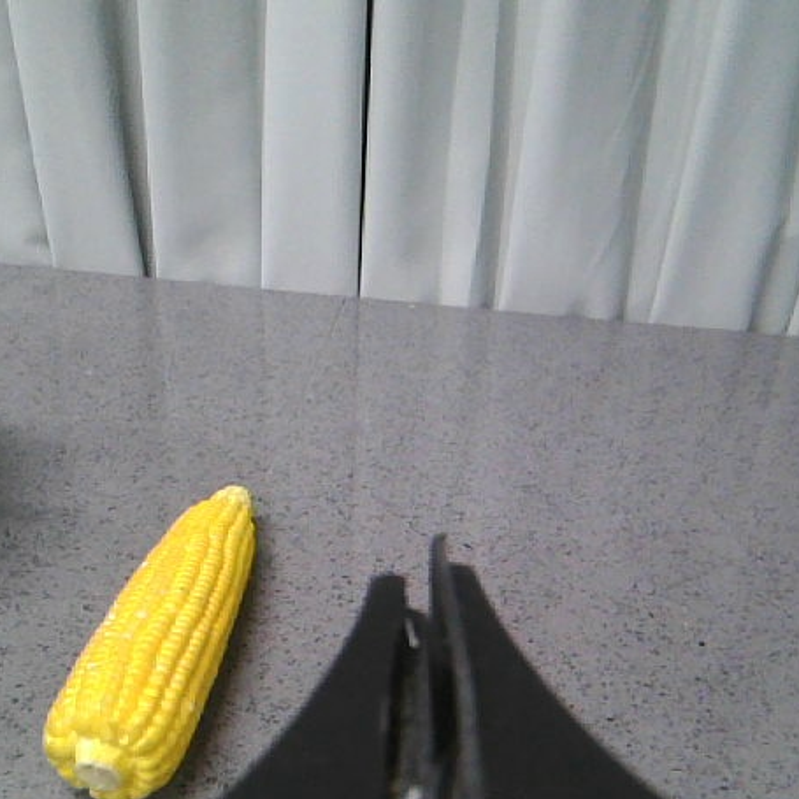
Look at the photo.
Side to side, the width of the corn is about 0.049 m.
